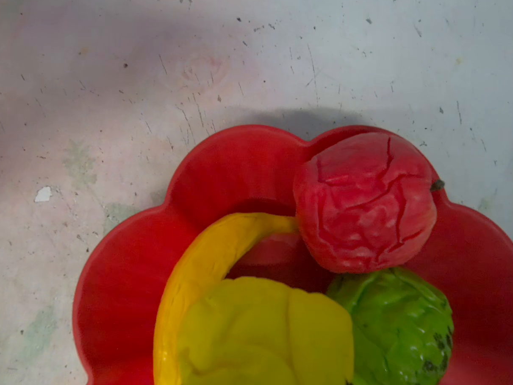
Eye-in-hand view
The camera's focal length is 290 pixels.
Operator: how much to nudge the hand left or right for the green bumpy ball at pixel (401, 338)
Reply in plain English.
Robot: The left/right gap between the gripper fingers and the green bumpy ball at pixel (401, 338) measures 6.9 cm right.
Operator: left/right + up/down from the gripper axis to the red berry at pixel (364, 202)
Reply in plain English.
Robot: The sideways and vertical offset from the gripper's axis to the red berry at pixel (364, 202) is 5.0 cm right and 3.3 cm up.
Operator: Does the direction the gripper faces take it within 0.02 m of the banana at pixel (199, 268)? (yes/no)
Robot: no
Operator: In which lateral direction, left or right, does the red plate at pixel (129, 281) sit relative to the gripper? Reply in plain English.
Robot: For alignment with the red plate at pixel (129, 281), the direction of travel is left.
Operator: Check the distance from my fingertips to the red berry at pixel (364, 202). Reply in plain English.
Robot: Right now, the red berry at pixel (364, 202) is 8.4 cm from the gripper tips.
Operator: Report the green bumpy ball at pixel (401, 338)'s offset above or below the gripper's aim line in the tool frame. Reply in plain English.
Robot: The gripper's vertical error to the green bumpy ball at pixel (401, 338), expressed in its own frame, is 2.3 cm down.
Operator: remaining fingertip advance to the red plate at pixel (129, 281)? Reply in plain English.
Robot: To be level with the red plate at pixel (129, 281), the gripper must still advance 6.8 cm.
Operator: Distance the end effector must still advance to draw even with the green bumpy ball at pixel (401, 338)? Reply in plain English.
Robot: The along-axis distance from the fingertips to the green bumpy ball at pixel (401, 338) works out to 3.6 cm.
